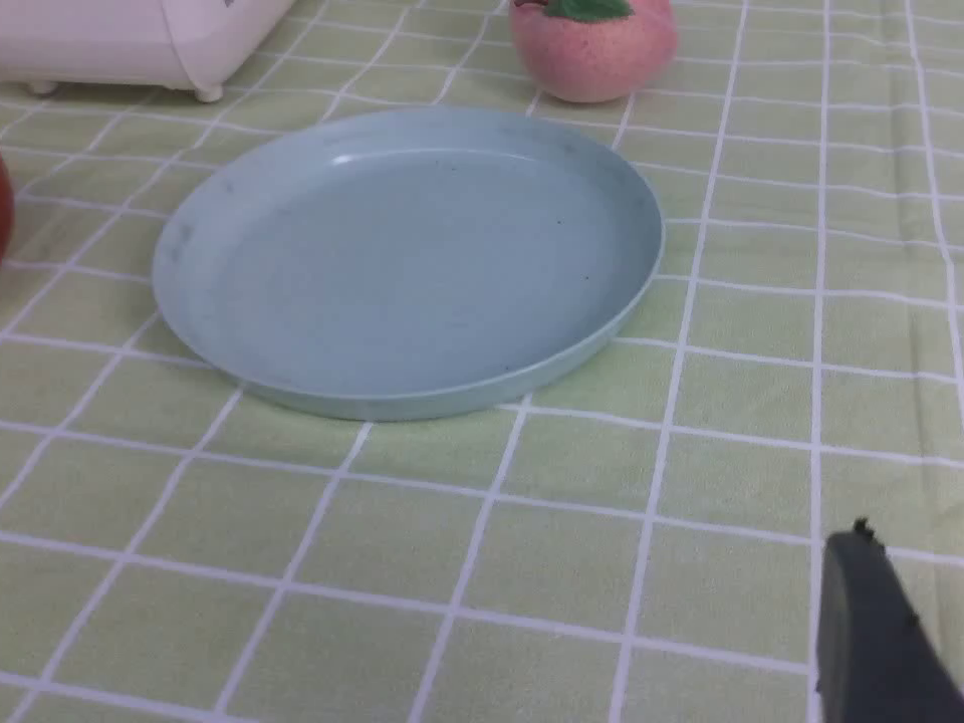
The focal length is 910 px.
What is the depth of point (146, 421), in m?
0.297
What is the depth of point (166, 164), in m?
0.414
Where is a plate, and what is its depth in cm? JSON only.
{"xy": [404, 264], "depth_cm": 35.4}
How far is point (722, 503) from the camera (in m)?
0.270
